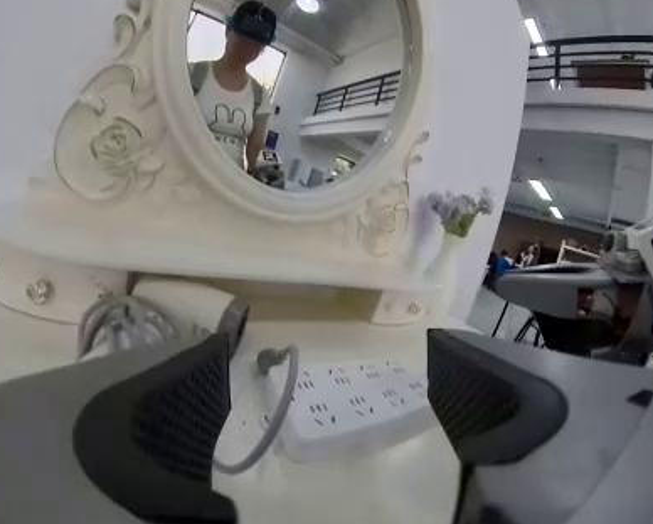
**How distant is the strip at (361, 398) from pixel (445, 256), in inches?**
17.8 in

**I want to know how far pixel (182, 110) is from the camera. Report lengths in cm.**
27.1 cm

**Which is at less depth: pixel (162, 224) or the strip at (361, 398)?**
the strip at (361, 398)

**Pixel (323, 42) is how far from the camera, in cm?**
36.1 cm

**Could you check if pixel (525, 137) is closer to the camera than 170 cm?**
no

